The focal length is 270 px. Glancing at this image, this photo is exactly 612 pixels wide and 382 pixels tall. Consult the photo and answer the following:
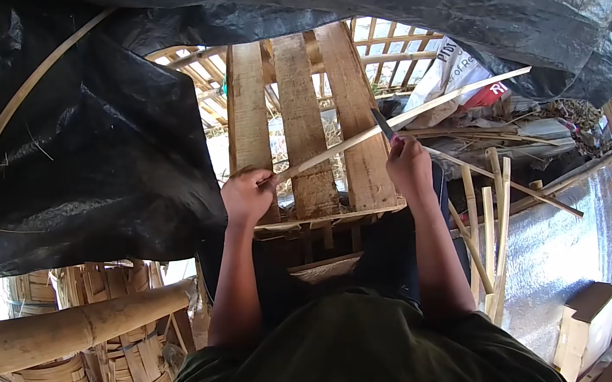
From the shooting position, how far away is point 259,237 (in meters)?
0.79

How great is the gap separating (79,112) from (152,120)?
0.28 metres

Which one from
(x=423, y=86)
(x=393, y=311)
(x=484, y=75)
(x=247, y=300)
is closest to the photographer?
(x=393, y=311)

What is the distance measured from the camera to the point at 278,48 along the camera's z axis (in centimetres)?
61.0

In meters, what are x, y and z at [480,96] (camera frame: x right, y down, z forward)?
(0.692, -0.363, 0.829)

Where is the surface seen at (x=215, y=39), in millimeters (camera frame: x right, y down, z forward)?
(-236, -409, 598)

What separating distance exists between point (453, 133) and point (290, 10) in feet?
3.24

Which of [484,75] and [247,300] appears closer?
[247,300]

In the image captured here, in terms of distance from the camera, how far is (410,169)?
399 mm

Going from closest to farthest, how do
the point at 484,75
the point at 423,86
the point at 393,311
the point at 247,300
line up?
the point at 393,311, the point at 247,300, the point at 484,75, the point at 423,86

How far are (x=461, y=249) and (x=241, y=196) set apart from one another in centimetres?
57.7

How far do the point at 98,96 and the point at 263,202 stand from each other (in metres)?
0.74

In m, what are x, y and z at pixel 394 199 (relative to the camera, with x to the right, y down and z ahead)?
(0.175, 0.017, 0.506)

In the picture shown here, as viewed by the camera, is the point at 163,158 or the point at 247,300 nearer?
the point at 247,300

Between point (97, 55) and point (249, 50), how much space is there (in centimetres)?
49.5

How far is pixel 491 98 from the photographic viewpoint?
0.83 meters

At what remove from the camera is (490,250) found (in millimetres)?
583

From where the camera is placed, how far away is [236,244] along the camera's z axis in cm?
43.9

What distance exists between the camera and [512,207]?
2.013ft

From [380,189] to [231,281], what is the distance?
325 millimetres

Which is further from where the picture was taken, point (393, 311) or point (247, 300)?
point (247, 300)

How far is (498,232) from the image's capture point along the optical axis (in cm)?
60.9

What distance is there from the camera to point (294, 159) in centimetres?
54.6
